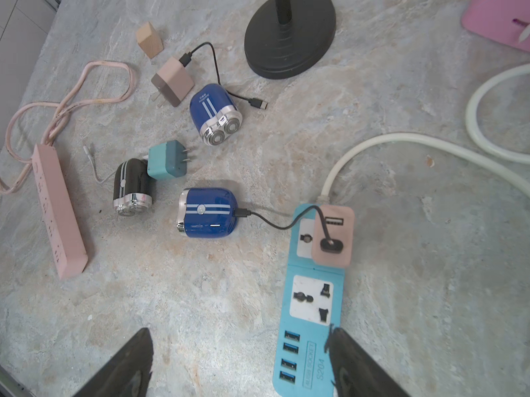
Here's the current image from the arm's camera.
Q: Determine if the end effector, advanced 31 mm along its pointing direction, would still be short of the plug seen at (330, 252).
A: Yes.
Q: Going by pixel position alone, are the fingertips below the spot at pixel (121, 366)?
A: No.
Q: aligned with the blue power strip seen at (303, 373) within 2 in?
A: No.
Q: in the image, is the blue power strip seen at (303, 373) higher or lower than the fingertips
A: The blue power strip seen at (303, 373) is lower in the image.
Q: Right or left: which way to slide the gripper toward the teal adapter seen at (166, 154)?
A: Left, as far as I can tell.
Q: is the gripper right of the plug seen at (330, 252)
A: No.
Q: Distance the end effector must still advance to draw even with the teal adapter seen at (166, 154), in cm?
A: Approximately 23 cm.
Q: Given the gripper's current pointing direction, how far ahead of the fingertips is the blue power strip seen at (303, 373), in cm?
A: I'd say 5 cm.
